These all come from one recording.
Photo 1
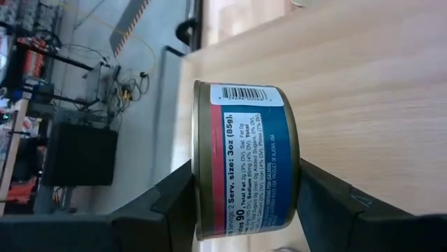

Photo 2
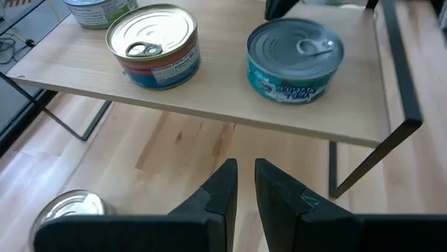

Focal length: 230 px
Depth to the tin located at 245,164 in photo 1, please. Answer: Approximately 8.5 cm.
